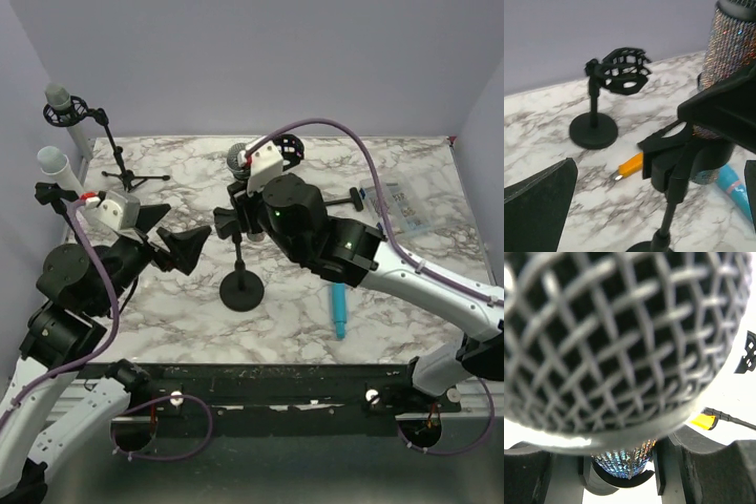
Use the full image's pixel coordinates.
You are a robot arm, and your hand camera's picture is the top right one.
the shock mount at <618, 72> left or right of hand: left
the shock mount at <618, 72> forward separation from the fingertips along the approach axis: 13.0 inches
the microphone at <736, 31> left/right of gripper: right
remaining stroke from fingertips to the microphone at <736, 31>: 3.4 inches
